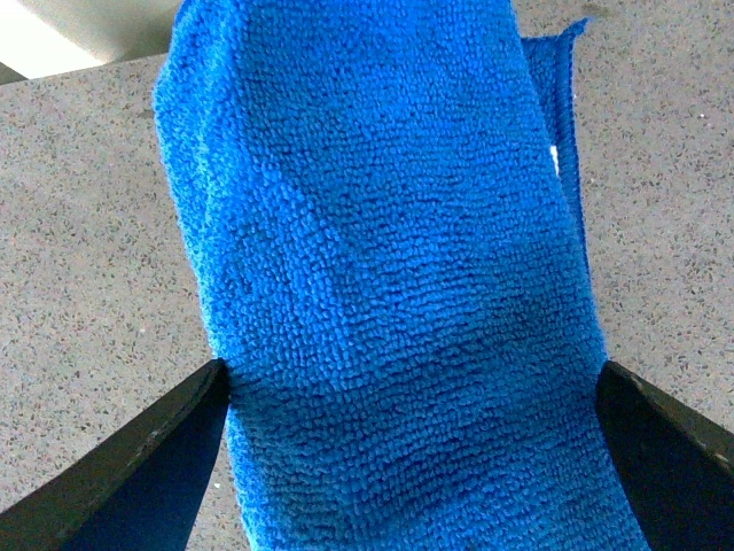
**Distance the end effector must still advance to come level with the towel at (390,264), in m? Answer in JSON.**
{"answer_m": 0.006}

**how far left-right is the towel relative to the hand
I need it in m. Answer in JSON. Count left as positive.**
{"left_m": 0.004}

**In the camera on the hand, the towel is how much up or down from the gripper center line, in m? Answer in JSON. Count up as positive.**
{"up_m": 0.026}

